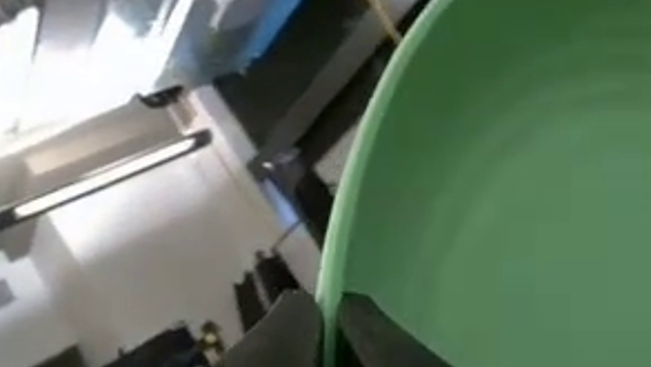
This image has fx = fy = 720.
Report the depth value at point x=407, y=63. Point x=407, y=63 sits about 13.2 centimetres away.
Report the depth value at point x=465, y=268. Point x=465, y=268 sits about 15.1 centimetres away.
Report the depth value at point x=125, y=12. Point x=125, y=12 sits about 289.4 centimetres away.
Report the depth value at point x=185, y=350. Point x=185, y=350 sits about 324.9 centimetres away.
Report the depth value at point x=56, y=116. Point x=56, y=116 sits about 322.7 centimetres away.
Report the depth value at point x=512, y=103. Point x=512, y=103 sits about 15.9 centimetres away.
